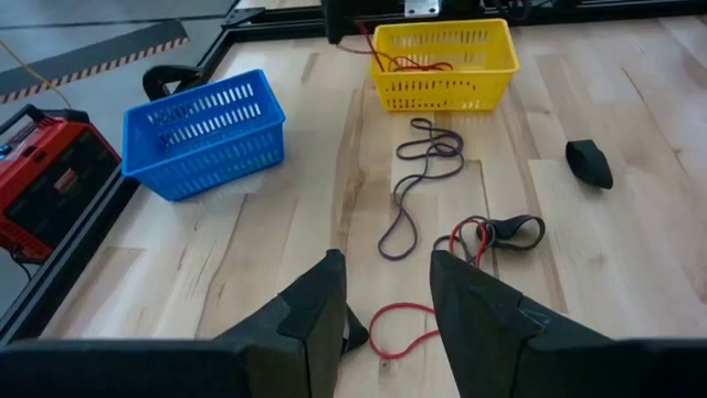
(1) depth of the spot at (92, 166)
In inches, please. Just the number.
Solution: 56.2
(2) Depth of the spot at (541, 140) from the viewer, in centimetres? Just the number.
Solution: 36.2
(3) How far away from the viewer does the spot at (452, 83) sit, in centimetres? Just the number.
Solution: 37.2
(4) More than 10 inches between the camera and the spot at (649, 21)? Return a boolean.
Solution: True
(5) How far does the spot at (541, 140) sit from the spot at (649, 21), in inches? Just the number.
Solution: 12.1
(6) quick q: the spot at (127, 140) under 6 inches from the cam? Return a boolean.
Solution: False
